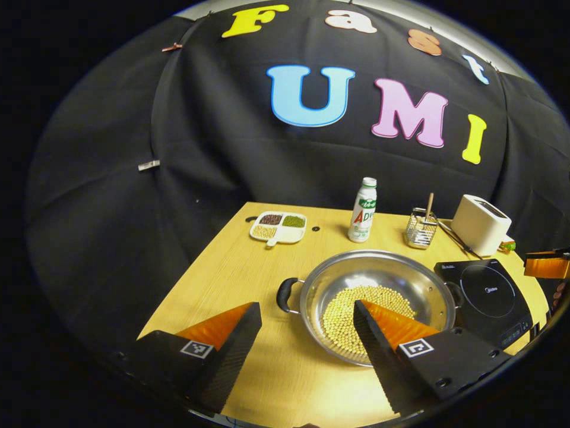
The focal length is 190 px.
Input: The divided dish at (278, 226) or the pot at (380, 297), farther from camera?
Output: divided dish
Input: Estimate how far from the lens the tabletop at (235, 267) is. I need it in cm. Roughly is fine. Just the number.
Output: 42
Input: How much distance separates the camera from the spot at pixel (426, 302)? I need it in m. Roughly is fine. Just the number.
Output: 0.25
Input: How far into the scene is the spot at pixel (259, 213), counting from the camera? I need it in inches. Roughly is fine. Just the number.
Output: 27
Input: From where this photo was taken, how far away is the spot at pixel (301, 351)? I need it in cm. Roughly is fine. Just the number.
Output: 23
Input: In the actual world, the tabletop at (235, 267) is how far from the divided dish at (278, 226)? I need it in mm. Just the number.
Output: 202
